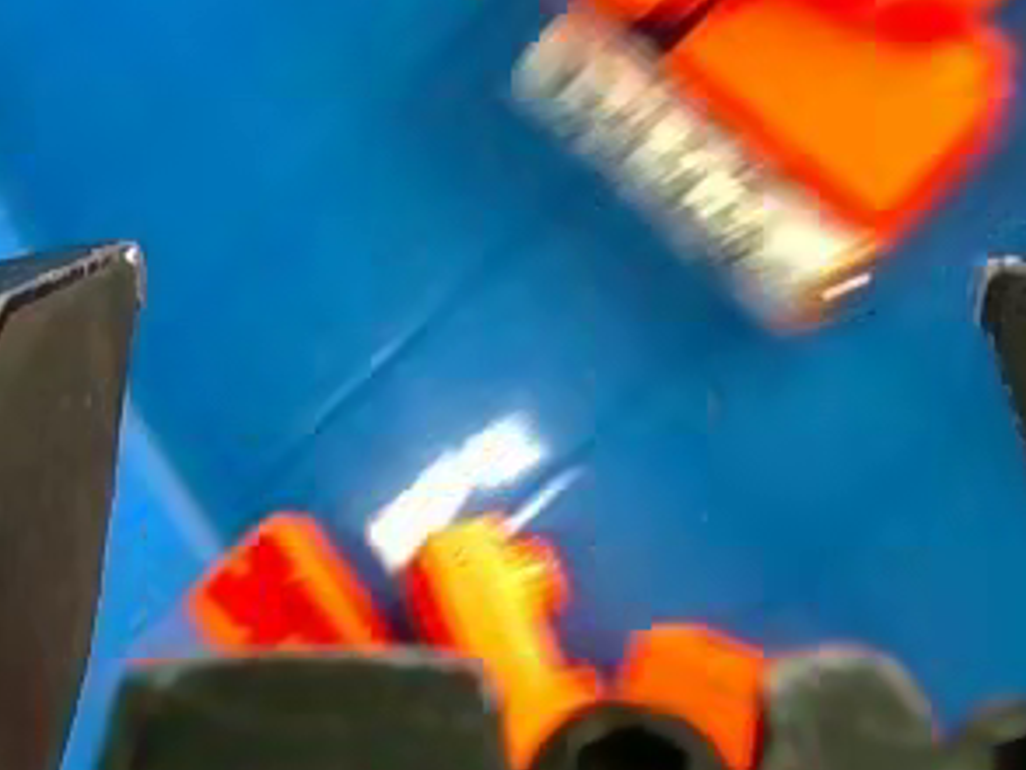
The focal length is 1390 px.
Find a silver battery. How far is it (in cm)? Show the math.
Position in the image: (597, 89)
Edges: (540, 42), (846, 304)
Span in pixels = √((846 − 540)² + (304 − 42)²) = 403 px
Real span ≈ 4.9 cm
Distance from the camera = focal length × real span / span in pixels = 1390 × 4.9 / 403 = 16.9 cm
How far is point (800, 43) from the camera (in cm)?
15.9
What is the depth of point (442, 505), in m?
0.176
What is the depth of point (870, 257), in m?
0.161
